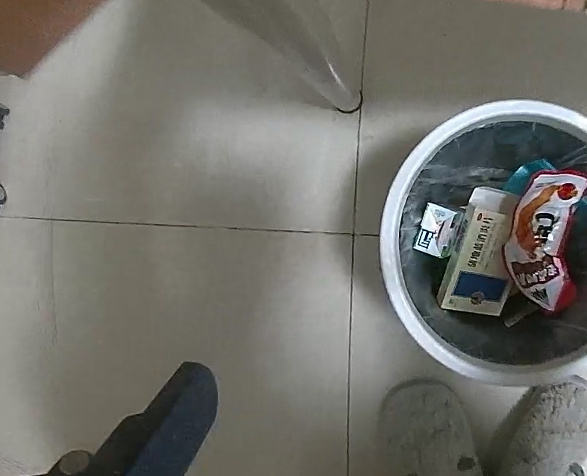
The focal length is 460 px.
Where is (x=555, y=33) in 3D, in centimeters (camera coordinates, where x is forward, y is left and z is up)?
(54.9, -37.0, 30.8)

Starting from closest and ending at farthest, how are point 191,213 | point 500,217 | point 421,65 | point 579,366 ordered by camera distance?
point 579,366 < point 500,217 < point 421,65 < point 191,213

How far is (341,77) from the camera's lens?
0.50 meters

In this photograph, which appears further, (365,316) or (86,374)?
(86,374)

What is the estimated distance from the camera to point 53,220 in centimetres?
81.0

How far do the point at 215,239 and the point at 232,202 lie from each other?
62mm

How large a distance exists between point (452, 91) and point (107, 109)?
59.1cm

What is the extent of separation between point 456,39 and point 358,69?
0.15 m

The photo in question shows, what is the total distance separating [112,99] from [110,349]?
43.9cm

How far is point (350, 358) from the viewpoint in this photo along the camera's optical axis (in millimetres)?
653

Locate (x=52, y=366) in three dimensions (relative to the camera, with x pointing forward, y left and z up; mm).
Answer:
(826, 508, -252)

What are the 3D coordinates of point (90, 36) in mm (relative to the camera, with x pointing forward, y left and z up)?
(786, 422, 381)

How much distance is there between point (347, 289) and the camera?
0.65 meters

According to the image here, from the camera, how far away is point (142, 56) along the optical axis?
74.8 cm

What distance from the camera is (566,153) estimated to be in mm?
363

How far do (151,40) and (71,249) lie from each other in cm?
39.9

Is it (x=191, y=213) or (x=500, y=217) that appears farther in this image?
(x=191, y=213)

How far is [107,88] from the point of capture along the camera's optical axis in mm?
770

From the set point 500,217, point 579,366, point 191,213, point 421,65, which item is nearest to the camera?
point 579,366

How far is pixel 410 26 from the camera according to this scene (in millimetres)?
614

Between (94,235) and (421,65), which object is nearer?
(421,65)

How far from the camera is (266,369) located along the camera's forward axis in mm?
691

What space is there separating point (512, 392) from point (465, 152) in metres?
0.39
